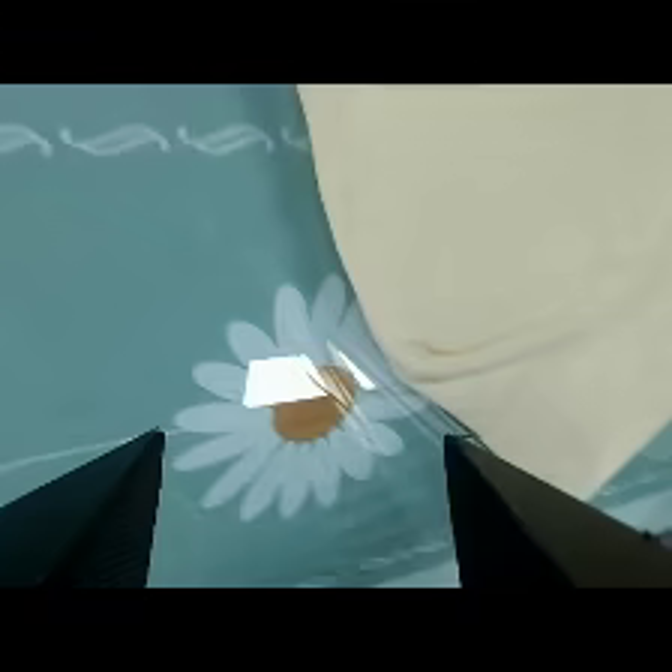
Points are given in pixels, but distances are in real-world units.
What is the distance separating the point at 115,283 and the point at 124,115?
54 mm

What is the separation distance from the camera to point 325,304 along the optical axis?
27.9 centimetres

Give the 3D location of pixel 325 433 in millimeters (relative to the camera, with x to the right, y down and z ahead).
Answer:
(5, 37, 310)

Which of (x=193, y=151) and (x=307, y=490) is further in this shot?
(x=307, y=490)

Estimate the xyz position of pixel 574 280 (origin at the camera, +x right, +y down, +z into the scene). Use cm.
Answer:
(12.2, -3.1, 33.7)

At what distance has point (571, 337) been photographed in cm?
35.5

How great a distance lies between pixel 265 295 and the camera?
0.27 meters

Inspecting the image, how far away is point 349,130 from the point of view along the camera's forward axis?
25.3cm

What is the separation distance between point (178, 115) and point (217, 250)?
4.6 cm

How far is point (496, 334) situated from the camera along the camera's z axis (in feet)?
1.08

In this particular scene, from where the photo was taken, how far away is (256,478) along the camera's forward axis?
0.999 ft

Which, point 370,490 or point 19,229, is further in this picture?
point 370,490

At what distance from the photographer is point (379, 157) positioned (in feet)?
0.86

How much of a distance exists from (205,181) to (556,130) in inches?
5.91

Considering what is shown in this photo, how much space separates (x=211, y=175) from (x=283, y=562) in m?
0.19

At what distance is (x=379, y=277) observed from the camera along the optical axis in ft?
0.94

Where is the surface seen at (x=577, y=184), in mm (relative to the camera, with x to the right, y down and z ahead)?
(114, -70, 311)

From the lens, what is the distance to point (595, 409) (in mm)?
390

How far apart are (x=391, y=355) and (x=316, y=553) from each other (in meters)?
0.11

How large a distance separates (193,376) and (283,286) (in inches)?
1.85
